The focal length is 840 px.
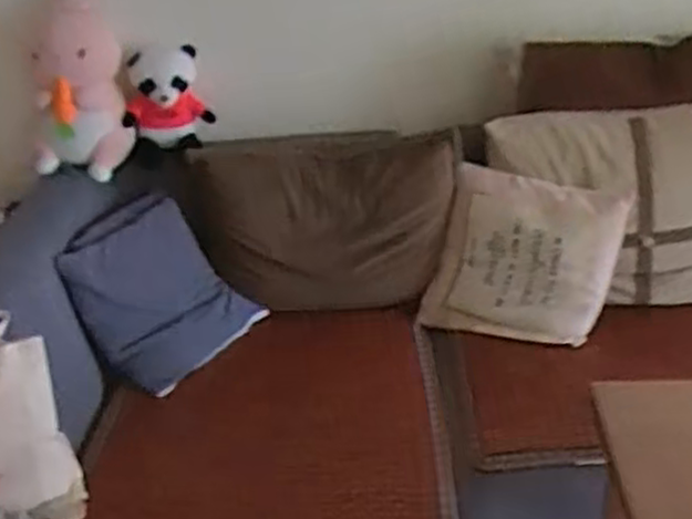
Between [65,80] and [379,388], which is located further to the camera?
[65,80]

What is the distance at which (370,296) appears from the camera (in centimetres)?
196.5

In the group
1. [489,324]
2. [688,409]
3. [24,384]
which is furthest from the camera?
[489,324]

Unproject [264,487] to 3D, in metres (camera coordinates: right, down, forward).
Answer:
(-0.150, 0.416, 1.532)

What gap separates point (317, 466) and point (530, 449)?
0.392 m

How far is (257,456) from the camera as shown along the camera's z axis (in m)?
1.610

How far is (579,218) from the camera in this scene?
5.983ft

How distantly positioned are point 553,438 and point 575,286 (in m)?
0.390

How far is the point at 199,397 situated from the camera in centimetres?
177.5

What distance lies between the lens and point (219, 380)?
182.3 cm

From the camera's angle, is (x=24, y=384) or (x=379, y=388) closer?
(x=24, y=384)

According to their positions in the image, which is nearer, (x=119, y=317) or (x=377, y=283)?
(x=119, y=317)

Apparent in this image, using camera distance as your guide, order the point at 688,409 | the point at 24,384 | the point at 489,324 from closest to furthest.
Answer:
1. the point at 688,409
2. the point at 24,384
3. the point at 489,324

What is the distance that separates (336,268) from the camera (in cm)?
195.3

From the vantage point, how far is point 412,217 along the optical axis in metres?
1.910

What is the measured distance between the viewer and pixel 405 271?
1920 millimetres

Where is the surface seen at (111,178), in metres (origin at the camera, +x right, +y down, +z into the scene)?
(-0.552, -0.190, 1.959)

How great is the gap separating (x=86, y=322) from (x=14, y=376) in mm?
392

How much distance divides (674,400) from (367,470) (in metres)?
0.588

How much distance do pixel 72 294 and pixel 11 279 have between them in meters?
0.141

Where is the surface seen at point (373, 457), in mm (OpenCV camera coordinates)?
(52, 371, 1580)

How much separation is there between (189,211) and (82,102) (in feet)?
1.186

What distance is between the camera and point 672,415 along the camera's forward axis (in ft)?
3.845
